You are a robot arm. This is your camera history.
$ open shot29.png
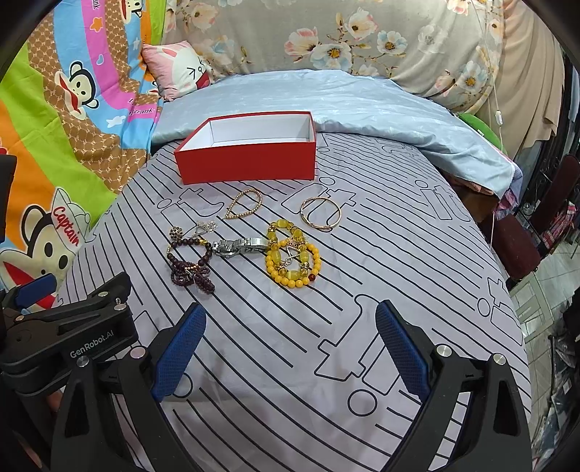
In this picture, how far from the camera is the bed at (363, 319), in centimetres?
19.8 cm
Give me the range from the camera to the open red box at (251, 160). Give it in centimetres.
31.9 cm
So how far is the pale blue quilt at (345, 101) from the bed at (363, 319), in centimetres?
66.9 cm
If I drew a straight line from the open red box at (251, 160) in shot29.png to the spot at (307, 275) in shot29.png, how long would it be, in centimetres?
19.7 cm
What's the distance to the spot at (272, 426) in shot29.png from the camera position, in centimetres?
13.5 cm
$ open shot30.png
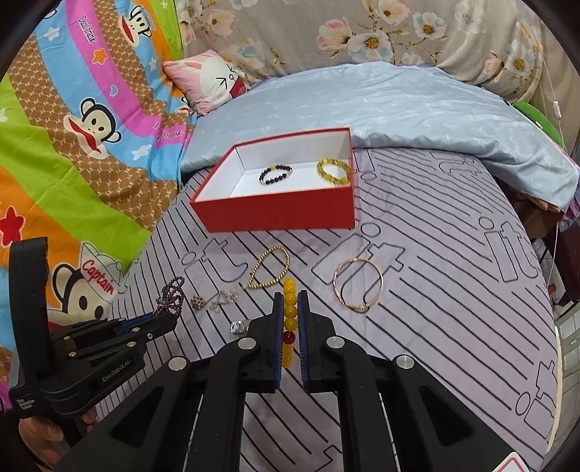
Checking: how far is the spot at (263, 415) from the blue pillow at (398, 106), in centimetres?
66.5 cm
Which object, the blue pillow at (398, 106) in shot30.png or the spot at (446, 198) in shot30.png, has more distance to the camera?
the blue pillow at (398, 106) in shot30.png
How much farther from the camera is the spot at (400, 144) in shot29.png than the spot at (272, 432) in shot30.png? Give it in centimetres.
32.1 cm
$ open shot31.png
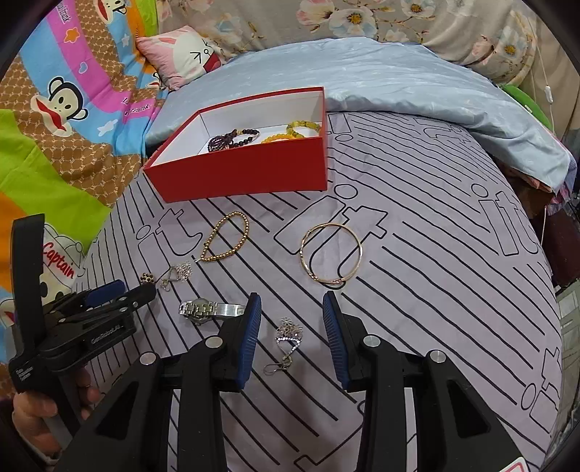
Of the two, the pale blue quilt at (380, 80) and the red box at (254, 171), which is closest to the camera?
the red box
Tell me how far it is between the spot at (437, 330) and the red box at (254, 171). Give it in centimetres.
22.6 cm
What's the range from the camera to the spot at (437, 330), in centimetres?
13.7 cm
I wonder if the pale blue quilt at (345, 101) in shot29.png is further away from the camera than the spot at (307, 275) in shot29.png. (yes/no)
yes
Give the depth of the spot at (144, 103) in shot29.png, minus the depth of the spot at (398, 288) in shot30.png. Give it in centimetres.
33.3 cm
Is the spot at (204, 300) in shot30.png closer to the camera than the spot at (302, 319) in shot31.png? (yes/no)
no
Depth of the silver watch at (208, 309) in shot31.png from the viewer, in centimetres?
16.9 cm
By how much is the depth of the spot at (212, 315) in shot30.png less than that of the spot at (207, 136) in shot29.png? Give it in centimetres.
17.8 cm
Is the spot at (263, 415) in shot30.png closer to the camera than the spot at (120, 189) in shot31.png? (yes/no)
yes
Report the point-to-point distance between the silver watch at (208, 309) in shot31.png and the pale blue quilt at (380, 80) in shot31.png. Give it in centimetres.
52.0 cm
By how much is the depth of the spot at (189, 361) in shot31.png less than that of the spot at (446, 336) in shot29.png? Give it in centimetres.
11.1 cm
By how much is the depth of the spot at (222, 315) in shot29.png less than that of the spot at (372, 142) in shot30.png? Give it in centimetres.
17.5 cm
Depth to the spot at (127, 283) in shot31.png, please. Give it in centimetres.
21.6 cm
